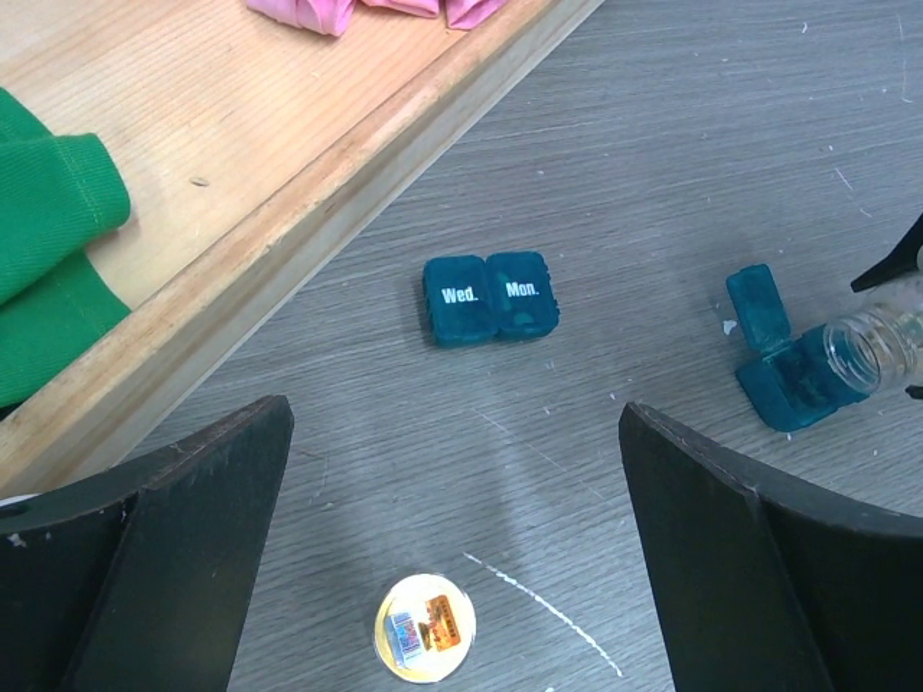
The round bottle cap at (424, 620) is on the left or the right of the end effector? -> Left
